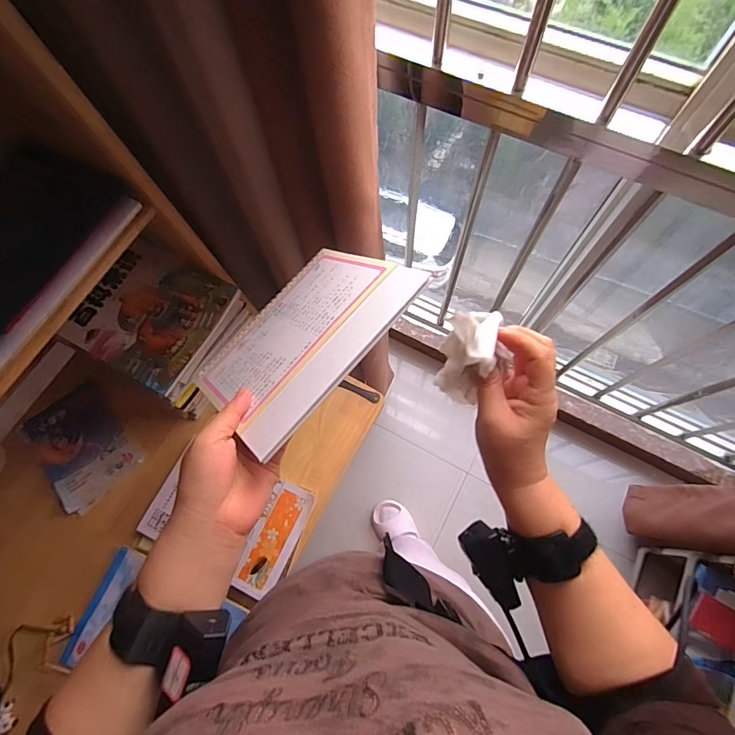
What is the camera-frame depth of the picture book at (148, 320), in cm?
70.3
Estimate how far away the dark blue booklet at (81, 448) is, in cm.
79.1
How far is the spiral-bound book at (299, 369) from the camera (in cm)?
39.6
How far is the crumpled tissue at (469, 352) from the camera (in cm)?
35.7
